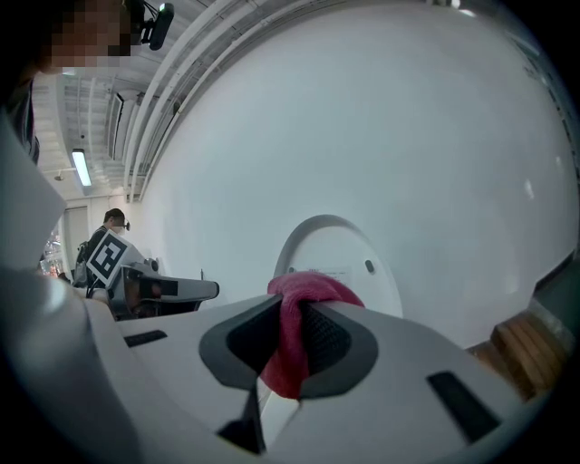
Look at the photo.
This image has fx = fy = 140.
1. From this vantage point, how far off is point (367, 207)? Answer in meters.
The distance between the lens and point (367, 207) is 0.43 m.
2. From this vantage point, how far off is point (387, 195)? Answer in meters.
The distance between the lens and point (387, 195) is 0.40 m.
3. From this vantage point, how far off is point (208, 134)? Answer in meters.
The distance between the lens and point (208, 134) is 0.83 m.
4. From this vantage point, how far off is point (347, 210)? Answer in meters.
The distance between the lens and point (347, 210) is 0.46 m.
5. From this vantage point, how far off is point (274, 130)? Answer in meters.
The distance between the lens and point (274, 130) is 0.59 m.
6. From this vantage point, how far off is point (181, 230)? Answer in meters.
The distance between the lens and point (181, 230) is 1.12 m.
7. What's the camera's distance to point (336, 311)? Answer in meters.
Along the camera's viewing axis, point (336, 311) is 0.07 m out.
